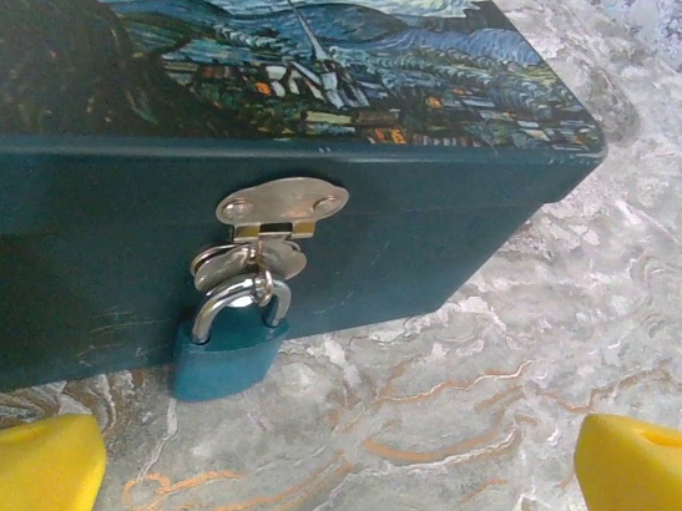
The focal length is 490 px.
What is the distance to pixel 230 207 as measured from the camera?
7.9cm

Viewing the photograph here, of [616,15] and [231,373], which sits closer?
[231,373]

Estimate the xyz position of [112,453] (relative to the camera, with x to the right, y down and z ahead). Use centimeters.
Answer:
(-5.1, 4.4, 10.6)

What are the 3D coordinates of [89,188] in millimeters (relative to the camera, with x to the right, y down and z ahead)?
(-35, -9, 66)

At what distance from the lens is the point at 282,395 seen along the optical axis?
0.424 ft

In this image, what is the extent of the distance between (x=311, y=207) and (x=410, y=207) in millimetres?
23

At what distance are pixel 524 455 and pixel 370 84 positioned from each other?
0.117 m

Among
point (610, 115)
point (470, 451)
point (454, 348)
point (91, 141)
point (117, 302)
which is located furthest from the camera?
point (610, 115)

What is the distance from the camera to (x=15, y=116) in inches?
2.40

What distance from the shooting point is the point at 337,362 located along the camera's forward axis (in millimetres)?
141

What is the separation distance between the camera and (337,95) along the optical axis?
0.089 meters

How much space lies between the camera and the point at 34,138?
0.196 ft

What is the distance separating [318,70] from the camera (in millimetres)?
92

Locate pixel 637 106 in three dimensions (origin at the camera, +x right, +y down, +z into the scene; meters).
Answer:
(0.218, -0.110, 0.362)

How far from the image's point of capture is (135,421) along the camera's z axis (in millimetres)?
112

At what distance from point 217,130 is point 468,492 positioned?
11.5 centimetres

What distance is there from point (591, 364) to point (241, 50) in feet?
0.537

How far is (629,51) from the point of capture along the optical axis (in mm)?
437

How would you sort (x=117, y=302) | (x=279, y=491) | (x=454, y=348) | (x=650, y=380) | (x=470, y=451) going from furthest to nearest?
(x=650, y=380)
(x=454, y=348)
(x=470, y=451)
(x=279, y=491)
(x=117, y=302)

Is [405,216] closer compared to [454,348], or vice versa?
[405,216]

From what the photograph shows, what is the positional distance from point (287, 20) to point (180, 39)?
2.5 cm

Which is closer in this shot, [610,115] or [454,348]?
[454,348]

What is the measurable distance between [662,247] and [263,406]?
0.227 metres
